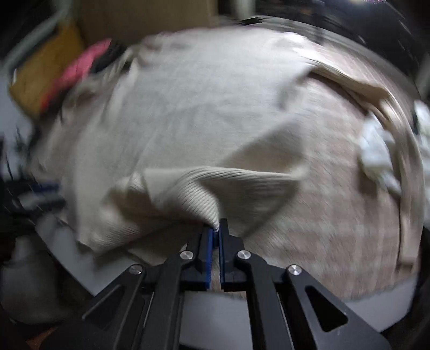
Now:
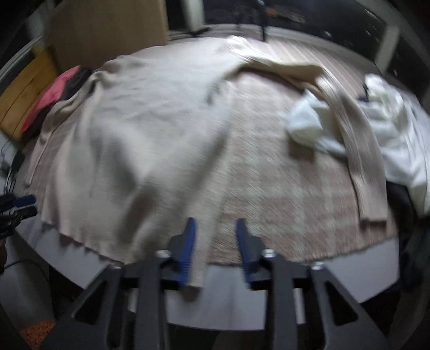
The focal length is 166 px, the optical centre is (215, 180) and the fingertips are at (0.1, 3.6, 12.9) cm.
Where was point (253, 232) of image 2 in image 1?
[319, 270]
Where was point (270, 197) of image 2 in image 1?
[338, 234]
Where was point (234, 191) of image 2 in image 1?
[308, 225]
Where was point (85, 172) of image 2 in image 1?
[113, 169]
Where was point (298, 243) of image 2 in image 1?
[351, 280]
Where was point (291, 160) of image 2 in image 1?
[359, 195]
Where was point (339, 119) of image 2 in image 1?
[400, 156]
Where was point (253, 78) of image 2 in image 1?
[320, 87]
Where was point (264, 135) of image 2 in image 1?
[337, 161]
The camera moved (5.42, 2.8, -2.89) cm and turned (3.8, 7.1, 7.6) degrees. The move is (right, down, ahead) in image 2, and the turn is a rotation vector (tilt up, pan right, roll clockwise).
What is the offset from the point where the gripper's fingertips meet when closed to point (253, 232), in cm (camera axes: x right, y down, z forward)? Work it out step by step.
Match in image 1: (319, 270)
Lens distortion: too large to triangulate
Estimated depth ≈ 14.8 cm
Right of the camera ≈ 3.7 cm
Down from the camera ≈ 4.9 cm
Offset = (right, down, depth) - fingertips = (3.7, 4.9, 14.8) - (0.1, 3.6, 12.9) = (3.6, 1.3, 1.9) cm
Between the fingers? maybe
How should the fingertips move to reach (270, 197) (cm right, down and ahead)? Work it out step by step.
Match in image 1: (338, 234)
Lens distortion: too large to triangulate
Estimated depth ≈ 15.9 cm
Right of the camera ≈ 5.5 cm
Down from the camera ≈ 1.7 cm
Offset = (right, down, depth) - fingertips = (5.5, 1.7, 15.9) - (0.1, 3.6, 12.9) = (5.4, -1.9, 3.0) cm
Between the fingers? no
